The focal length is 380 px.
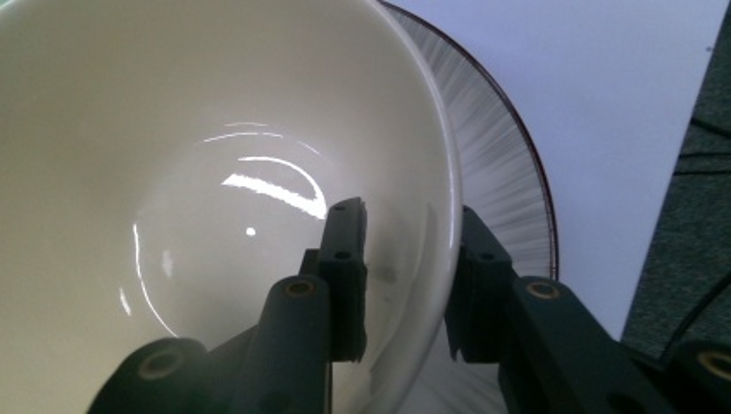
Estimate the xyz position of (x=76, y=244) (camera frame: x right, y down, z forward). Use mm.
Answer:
(-111, 15, 144)

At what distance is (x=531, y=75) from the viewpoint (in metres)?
0.151

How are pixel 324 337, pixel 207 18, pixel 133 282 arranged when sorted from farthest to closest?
pixel 133 282 > pixel 207 18 > pixel 324 337

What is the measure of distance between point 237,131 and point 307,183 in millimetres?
43

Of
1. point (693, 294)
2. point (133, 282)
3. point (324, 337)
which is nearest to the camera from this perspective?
point (324, 337)

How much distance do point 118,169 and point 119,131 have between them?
0.66 inches

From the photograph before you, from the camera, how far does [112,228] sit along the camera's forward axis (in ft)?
0.507

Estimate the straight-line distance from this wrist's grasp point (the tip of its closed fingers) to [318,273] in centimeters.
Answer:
4.4

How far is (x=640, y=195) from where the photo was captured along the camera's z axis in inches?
5.32

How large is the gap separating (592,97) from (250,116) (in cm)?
13.9

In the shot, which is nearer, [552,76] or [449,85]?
[449,85]

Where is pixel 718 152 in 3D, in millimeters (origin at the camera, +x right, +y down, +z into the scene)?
(743, -113, 783)

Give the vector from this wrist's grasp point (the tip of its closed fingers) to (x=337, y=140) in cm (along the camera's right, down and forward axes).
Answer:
(-1.9, -3.0, 2.3)

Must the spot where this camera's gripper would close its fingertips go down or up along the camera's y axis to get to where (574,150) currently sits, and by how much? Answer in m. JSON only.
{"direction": "up", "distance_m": 0.028}

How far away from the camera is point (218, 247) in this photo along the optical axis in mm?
135

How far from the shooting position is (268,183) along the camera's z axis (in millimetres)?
151

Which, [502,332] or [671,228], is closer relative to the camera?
[502,332]

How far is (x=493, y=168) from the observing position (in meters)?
0.118

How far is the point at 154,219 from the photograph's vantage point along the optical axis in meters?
0.156

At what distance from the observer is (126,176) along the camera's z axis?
0.524 ft

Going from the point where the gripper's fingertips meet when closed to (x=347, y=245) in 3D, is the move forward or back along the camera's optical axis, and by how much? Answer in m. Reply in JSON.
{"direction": "back", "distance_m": 0.035}

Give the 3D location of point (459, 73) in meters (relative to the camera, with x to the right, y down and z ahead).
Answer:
(0.031, -0.043, 0.122)

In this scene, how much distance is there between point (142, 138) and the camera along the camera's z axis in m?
0.158

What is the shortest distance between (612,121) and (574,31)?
0.139ft

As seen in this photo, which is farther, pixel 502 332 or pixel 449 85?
pixel 449 85

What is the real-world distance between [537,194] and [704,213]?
2.969 feet

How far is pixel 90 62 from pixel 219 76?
1.66 inches
